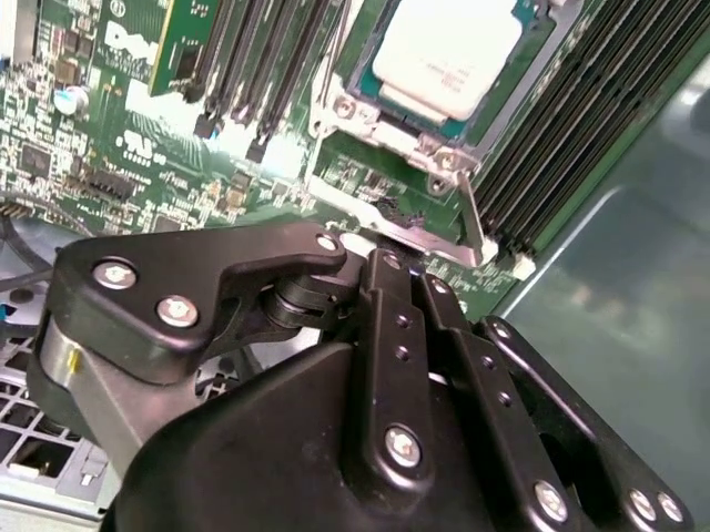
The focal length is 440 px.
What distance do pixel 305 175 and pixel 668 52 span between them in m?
0.15

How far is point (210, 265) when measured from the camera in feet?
0.28

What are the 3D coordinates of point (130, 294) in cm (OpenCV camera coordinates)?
(-3.5, 0.5, 6.9)

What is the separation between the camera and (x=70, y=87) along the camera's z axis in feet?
0.55

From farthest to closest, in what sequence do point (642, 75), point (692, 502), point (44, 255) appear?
1. point (44, 255)
2. point (642, 75)
3. point (692, 502)

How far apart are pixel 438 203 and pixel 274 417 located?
148mm

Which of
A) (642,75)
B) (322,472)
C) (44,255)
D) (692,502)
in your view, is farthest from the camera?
(44,255)

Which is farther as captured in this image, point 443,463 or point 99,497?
point 99,497

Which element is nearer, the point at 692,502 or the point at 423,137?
the point at 692,502

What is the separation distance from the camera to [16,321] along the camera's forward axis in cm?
22.3

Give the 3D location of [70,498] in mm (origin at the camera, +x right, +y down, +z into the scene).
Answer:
(-115, 95, 177)

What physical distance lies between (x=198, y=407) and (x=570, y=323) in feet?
0.53

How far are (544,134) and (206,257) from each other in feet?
0.49

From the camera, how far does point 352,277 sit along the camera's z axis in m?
0.12

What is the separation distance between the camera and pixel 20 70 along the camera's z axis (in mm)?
166

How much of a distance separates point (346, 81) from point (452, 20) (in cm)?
4.2

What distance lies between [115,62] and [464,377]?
0.550 ft

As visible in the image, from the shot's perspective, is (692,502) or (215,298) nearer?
(215,298)

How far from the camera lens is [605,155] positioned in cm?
18.3

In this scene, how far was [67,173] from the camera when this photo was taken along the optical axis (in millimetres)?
188

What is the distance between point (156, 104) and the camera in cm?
17.3

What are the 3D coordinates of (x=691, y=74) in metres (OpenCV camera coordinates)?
(0.130, -0.073, 0.167)

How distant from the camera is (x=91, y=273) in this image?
0.226 feet
